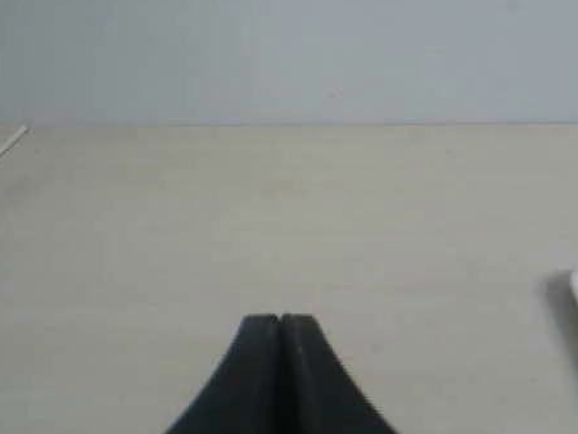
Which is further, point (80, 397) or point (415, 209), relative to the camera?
point (415, 209)

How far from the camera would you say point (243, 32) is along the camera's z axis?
64.5cm

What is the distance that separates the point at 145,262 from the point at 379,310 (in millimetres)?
184

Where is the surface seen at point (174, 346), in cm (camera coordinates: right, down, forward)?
(-7.4, 8.3, 40.9)

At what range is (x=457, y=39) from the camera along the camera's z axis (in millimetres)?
633

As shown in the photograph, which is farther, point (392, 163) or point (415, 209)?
point (392, 163)

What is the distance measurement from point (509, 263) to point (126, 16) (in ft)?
1.456

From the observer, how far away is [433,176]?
58.6 centimetres

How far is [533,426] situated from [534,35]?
420 millimetres

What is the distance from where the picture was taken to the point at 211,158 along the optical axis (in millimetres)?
644

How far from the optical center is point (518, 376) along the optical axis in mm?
375

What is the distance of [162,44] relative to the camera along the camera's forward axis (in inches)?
25.95

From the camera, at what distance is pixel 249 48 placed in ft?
2.148

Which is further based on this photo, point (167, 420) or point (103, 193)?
point (103, 193)

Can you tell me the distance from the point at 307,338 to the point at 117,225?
46.0cm

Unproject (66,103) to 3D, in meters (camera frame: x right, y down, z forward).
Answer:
(-0.252, -0.129, 0.710)

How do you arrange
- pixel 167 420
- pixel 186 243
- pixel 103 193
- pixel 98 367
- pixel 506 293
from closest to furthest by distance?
pixel 167 420
pixel 98 367
pixel 506 293
pixel 186 243
pixel 103 193

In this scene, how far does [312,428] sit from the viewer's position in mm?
79

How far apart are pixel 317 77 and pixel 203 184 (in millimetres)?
177

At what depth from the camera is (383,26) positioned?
2.071 ft

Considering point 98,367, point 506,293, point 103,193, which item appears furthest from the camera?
point 103,193

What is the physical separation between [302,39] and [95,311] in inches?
13.89

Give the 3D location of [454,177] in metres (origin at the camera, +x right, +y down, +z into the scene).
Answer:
(0.152, -0.036, 0.585)
